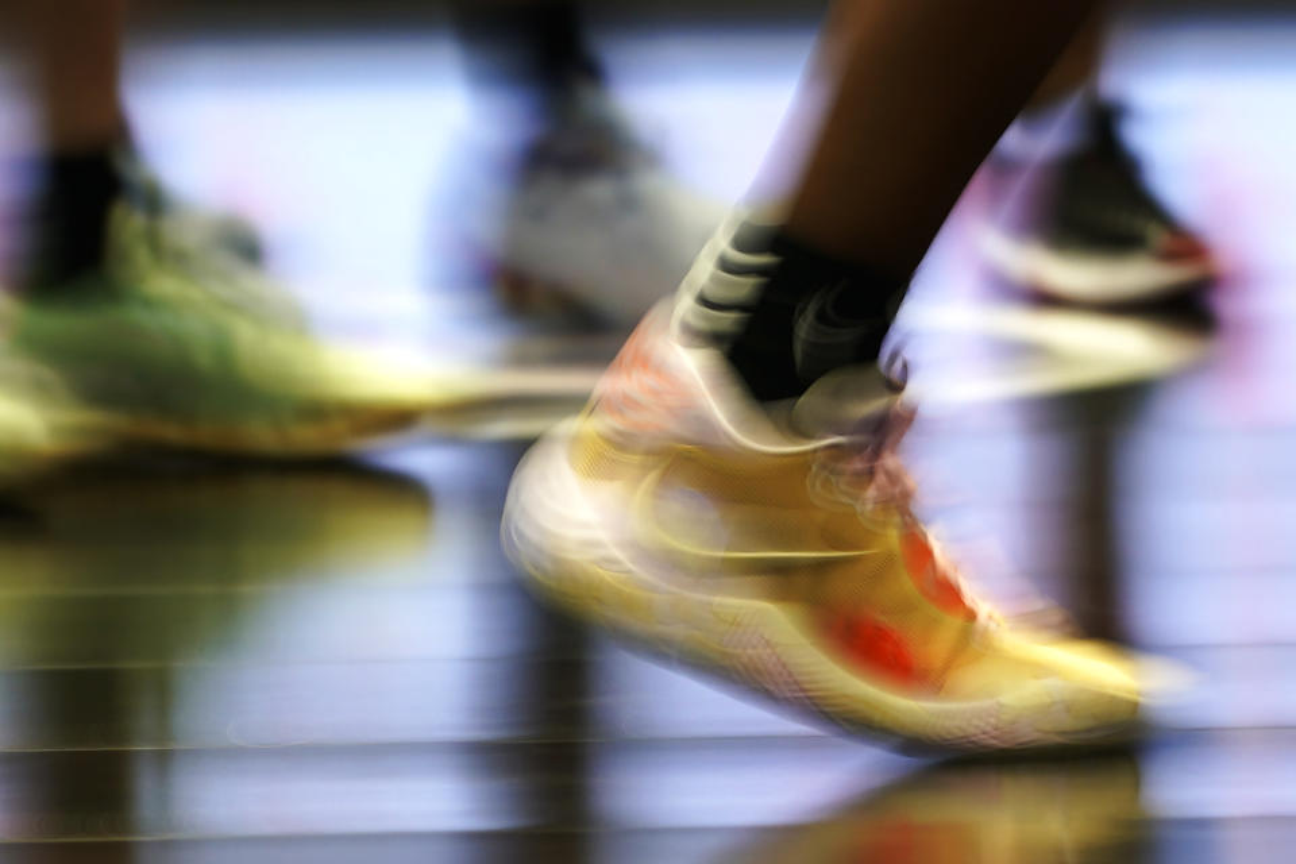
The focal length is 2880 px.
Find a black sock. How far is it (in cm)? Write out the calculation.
Position in the image: (805, 313)
Edges: (699, 303), (902, 297)
Size in pixels = sqrt((902 - 699)^2 + (303 - 297)^2) = 203 px
Actual size: about 9.7 cm
Depth = focal length * actual size / size in pixels = 2880 * 9.7 / 203 = 137.6 cm
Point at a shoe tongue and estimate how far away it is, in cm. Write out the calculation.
Position in the image: (844, 401)
Edges: (790, 423), (898, 382)
Size in pixels = sqrt((898 - 790)^2 + (423 - 382)^2) = 116 px
Actual size: about 5.6 cm
Depth = focal length * actual size / size in pixels = 2880 * 5.6 / 116 = 139.0 cm
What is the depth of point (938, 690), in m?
1.393
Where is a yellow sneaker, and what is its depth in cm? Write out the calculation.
Position in the image: (789, 556)
Edges: (551, 432), (1118, 735)
Size in pixels = sqrt((1118 - 551)^2 + (735 - 432)^2) = 643 px
Actual size: about 31.3 cm
Depth = focal length * actual size / size in pixels = 2880 * 31.3 / 643 = 140.2 cm
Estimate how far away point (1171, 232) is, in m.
2.761
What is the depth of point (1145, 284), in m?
2.744
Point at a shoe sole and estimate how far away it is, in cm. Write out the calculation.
Position in the image: (1091, 273)
Edges: (983, 254), (1207, 281)
Size in pixels = sqrt((1207 - 983)^2 + (281 - 254)^2) = 226 px
Actual size: about 21.8 cm
Depth = focal length * actual size / size in pixels = 2880 * 21.8 / 226 = 277.8 cm
